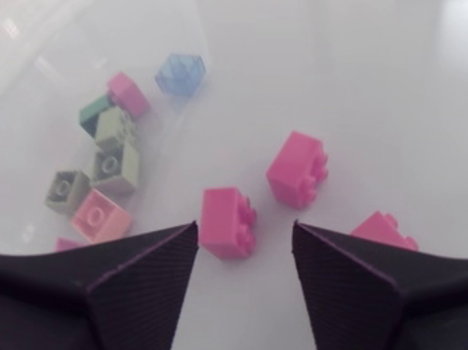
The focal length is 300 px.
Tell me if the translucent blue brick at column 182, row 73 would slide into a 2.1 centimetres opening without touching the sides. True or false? False.
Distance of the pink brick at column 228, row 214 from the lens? 15.2 centimetres.
